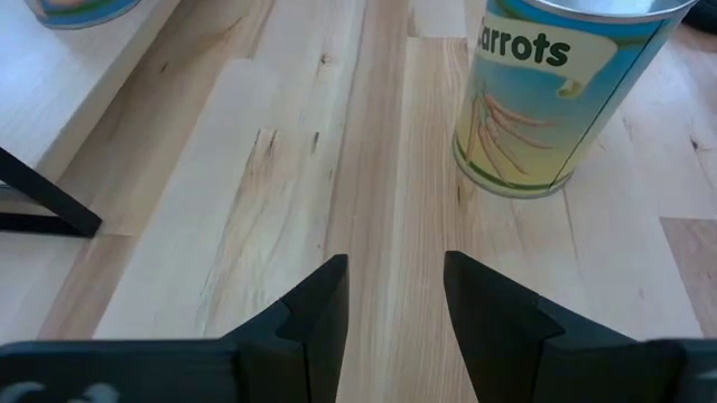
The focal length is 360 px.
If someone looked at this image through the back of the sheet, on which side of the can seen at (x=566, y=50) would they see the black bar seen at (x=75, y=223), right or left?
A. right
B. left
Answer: A. right
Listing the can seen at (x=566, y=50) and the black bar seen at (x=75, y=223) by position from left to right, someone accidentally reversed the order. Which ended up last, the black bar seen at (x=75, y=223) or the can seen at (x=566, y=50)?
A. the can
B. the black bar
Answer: B. the black bar
